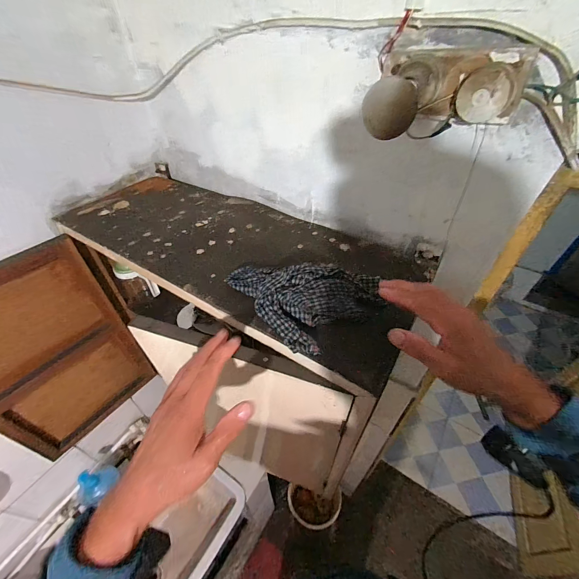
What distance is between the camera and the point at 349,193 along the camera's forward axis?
1.785ft

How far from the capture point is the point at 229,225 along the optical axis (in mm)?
609

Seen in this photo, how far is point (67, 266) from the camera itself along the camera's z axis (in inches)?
26.94

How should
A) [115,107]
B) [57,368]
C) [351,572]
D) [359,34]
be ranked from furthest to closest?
[351,572]
[57,368]
[115,107]
[359,34]

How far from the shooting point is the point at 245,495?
42.45 inches

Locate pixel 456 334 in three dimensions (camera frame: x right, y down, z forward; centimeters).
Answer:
(17.7, 4.8, 30.2)

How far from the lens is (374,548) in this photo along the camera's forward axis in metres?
1.46

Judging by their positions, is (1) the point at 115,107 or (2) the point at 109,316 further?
(2) the point at 109,316

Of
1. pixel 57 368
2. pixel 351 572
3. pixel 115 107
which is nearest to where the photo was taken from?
pixel 115 107

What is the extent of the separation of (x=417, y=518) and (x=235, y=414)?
184.7cm

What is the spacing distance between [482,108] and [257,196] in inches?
18.65

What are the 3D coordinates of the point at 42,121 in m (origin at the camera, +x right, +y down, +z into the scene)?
(-0.520, -0.354, 0.599)

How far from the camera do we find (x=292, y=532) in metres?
1.47

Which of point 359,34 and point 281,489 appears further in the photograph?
point 281,489

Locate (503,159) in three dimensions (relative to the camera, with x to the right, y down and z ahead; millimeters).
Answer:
(288, -175, 383)

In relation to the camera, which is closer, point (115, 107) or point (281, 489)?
point (115, 107)

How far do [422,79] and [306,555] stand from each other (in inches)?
75.94

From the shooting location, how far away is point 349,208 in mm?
561

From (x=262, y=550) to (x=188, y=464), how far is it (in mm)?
1594

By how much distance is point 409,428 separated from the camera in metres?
1.85

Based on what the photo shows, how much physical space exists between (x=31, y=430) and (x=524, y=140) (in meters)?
1.23

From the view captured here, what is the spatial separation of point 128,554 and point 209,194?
67.3 centimetres

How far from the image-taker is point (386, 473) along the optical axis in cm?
168.6
